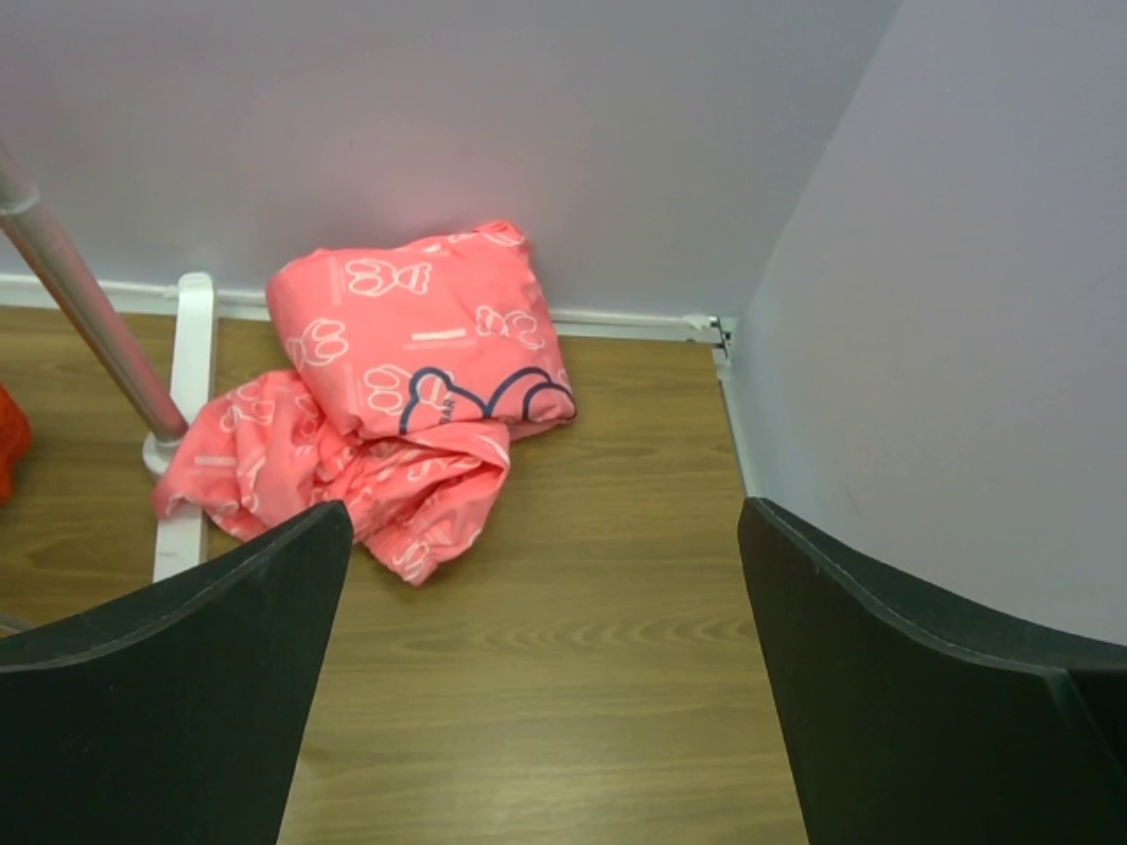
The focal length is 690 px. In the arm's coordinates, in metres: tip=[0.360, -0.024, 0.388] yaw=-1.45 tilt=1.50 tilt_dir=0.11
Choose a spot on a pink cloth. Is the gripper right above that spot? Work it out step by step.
Pink cloth: pixel (419, 344)
Spot straight below the gripper: (476, 791)
Offset right in the picture ~ -0.067 m
Offset up in the picture ~ 0.302 m
Picture right, in the arm's axes = (cos(yaw), sin(yaw)) = (cos(-1.45), sin(-1.45)) = (0.121, -0.993)
Picture up, in the arm's axes = (-sin(yaw), cos(yaw)) = (0.993, 0.121)
Move = offset right * picture right + offset up * picture up = -0.067 * (0.121, -0.993) + 0.302 * (0.993, 0.121) = (0.292, 0.103) m
Target = tip + move = (0.360, -0.024) + (0.292, 0.103) = (0.652, 0.079) m
Length of the move = sqrt(0.292**2 + 0.103**2) = 0.310 m
Lined up (within 0.02 m)? 0.310 >= 0.02, so no
